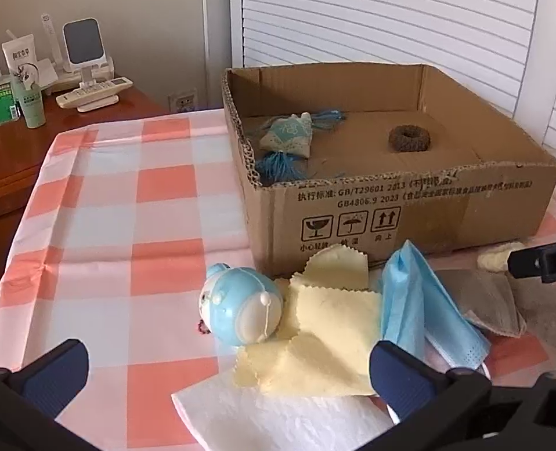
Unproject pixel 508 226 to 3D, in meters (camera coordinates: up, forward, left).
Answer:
(0.001, 0.320, -0.190)

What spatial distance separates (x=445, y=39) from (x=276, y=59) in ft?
1.493

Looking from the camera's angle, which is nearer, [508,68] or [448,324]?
[448,324]

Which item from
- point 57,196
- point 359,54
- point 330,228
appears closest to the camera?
point 330,228

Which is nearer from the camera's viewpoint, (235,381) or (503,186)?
(235,381)

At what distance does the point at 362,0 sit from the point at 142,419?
2.382 feet

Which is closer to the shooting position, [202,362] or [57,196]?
[202,362]

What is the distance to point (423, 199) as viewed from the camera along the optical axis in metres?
0.282

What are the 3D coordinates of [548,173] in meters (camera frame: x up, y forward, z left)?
(0.043, 0.293, -0.216)

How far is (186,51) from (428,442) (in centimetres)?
110.6

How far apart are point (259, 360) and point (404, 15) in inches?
24.38

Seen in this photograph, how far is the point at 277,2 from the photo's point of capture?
861mm

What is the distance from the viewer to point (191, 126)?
484 millimetres

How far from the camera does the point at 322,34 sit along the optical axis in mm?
799

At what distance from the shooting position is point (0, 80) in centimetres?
60.3

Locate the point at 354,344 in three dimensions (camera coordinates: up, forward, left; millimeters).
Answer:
(-64, 228, -43)

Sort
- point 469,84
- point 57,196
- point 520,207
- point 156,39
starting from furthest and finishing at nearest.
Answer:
point 156,39 → point 469,84 → point 57,196 → point 520,207

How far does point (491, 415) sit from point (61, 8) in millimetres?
1007

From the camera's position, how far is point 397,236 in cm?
30.0

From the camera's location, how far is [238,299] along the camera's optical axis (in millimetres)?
235

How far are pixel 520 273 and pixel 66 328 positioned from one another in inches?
11.77

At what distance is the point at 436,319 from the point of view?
24.4 cm

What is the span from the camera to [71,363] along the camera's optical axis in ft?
0.377
